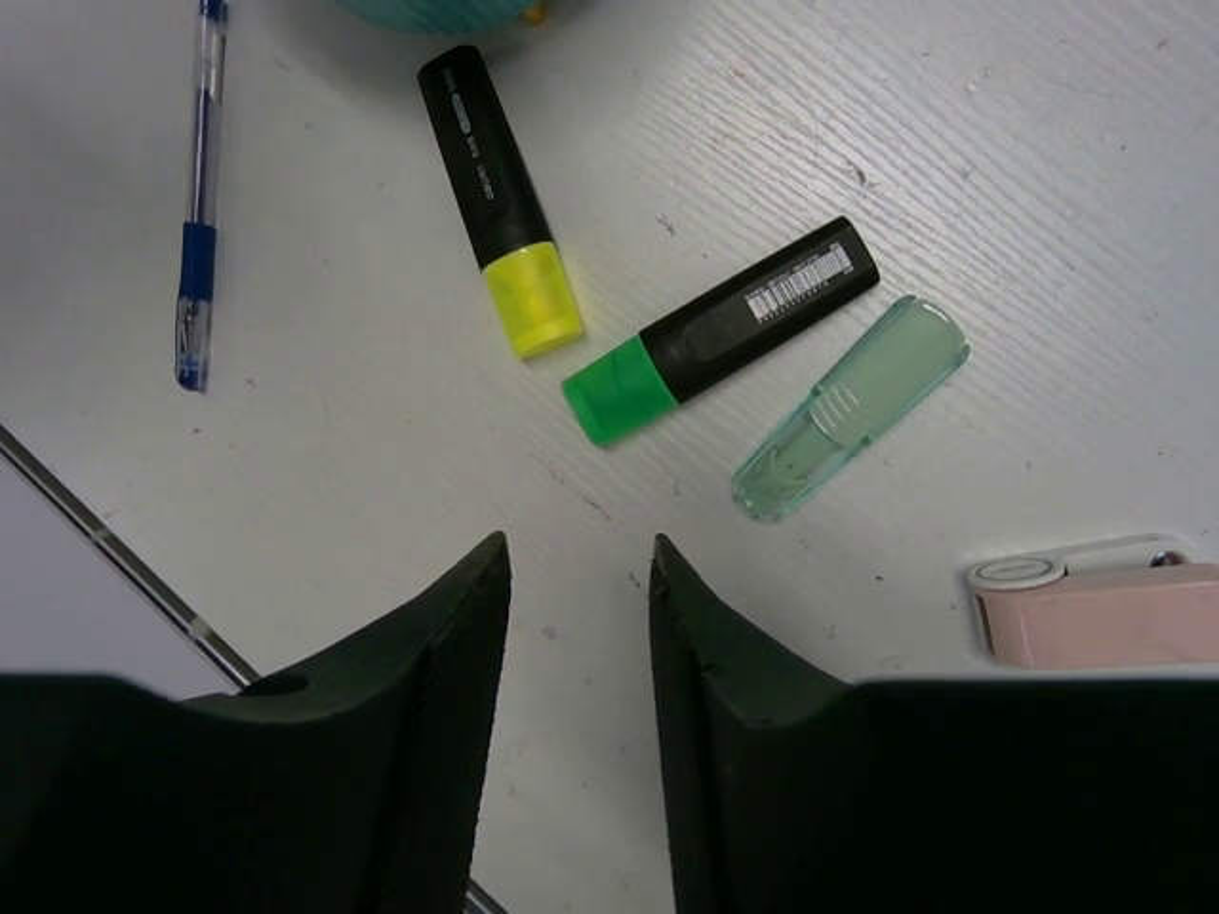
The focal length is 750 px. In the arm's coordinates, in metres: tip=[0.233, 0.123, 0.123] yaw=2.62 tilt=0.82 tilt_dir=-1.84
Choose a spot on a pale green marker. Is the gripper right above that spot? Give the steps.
Pale green marker: at (911, 347)
Spot straight below the gripper: (678, 485)
Offset right in the picture ≈ 0.072 m
Offset up in the picture ≈ 0.046 m
Picture right, in the arm's axes = (cos(yaw), sin(yaw)) = (cos(2.62), sin(2.62)) = (-0.867, 0.498)
Picture up, in the arm's axes = (-sin(yaw), cos(yaw)) = (-0.498, -0.867)
Move = offset right · picture right + offset up · picture up = 0.072 · (-0.867, 0.498) + 0.046 · (-0.498, -0.867) = (-0.085, -0.004) m
New position = tip + move = (0.233, 0.123) + (-0.085, -0.004) = (0.148, 0.119) m
Distance to move = √((-0.085)² + (-0.004)²) = 0.085 m
Lined up (within 0.02 m)? 0.085 ≥ 0.02, so no
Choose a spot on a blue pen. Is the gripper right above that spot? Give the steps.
Blue pen: at (197, 284)
Spot straight below the gripper: (678, 485)
Offset right in the picture ≈ -0.193 m
Offset up in the picture ≈ 0.073 m
Picture right, in the arm's axes = (cos(yaw), sin(yaw)) = (cos(2.62), sin(2.62)) = (-0.867, 0.498)
Picture up, in the arm's axes = (-sin(yaw), cos(yaw)) = (-0.498, -0.867)
Move = offset right · picture right + offset up · picture up = -0.193 · (-0.867, 0.498) + 0.073 · (-0.498, -0.867) = (0.131, -0.159) m
New position = tip + move = (0.233, 0.123) + (0.131, -0.159) = (0.364, -0.036) m
Distance to move = √(0.131² + (-0.159)²) = 0.206 m
Lined up (within 0.02 m)? 0.206 ≥ 0.02, so no
